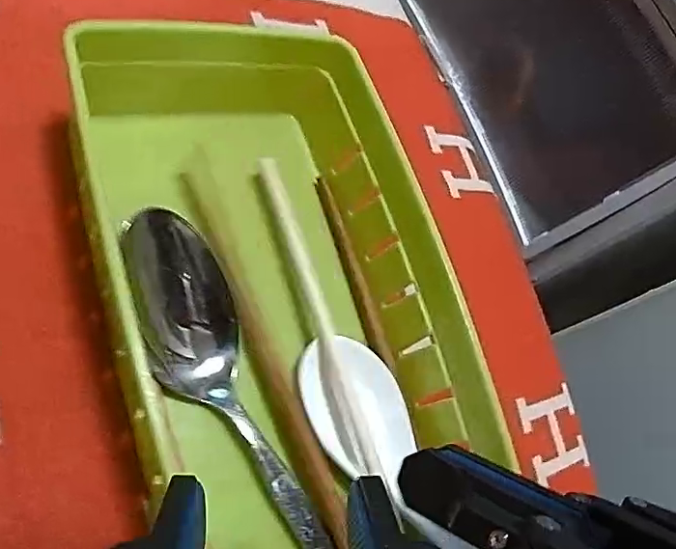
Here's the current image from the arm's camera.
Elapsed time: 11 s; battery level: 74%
> which is deeper the spot at (100,80) or the spot at (209,133)
the spot at (209,133)
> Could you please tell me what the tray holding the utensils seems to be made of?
Plastic
> Okay, the steel spoon seen at (183,301) versus the white spoon seen at (368,397): which one's closer to the camera?
the steel spoon
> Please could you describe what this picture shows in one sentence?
A green tray holding a shiny metal spoon, a white spoon and some chopsticks sits on a red cloth with white letter H shapes, with dark gripper parts visible at the bottom edge.
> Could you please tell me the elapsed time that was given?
The elapsed time is 11 s.
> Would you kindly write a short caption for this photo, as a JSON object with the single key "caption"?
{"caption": "Spoons and chopsticks in a green tray on a red cloth"}
